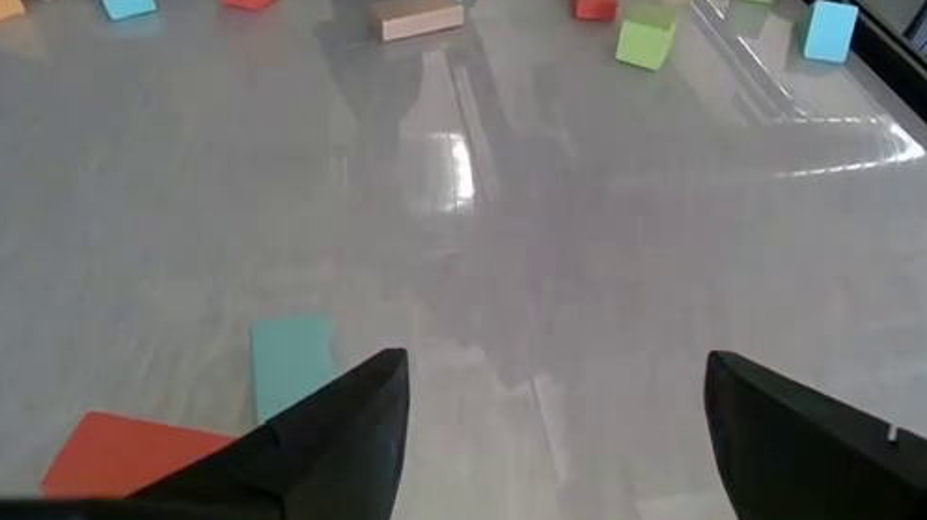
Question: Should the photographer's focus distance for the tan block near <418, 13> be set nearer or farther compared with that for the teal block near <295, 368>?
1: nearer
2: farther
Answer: 2: farther

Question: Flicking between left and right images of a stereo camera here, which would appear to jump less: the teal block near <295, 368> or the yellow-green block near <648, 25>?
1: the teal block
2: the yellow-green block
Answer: 2: the yellow-green block

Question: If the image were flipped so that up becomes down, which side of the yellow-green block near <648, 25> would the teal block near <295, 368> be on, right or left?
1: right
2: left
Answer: 2: left

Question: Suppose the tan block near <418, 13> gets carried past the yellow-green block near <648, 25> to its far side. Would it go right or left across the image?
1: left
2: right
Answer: 2: right

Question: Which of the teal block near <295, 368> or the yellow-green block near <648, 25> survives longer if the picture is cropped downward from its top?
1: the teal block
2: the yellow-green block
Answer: 1: the teal block

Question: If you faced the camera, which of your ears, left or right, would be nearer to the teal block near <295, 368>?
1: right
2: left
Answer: 1: right

